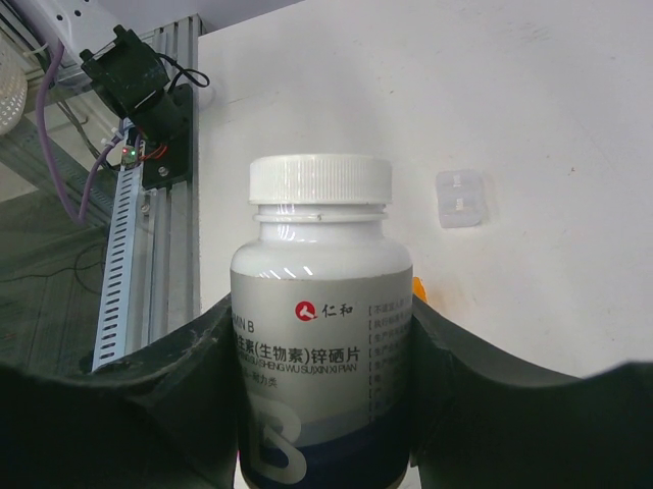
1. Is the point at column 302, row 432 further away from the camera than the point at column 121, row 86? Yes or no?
no
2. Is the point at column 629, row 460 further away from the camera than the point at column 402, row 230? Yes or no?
no
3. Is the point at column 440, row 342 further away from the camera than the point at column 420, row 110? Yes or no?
no
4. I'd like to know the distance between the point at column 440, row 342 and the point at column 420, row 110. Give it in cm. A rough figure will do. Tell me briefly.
That's roughly 45 cm.
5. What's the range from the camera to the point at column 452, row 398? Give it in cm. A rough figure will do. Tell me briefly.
About 8 cm.
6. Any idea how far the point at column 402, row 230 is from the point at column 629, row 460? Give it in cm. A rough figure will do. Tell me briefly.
It's about 38 cm.
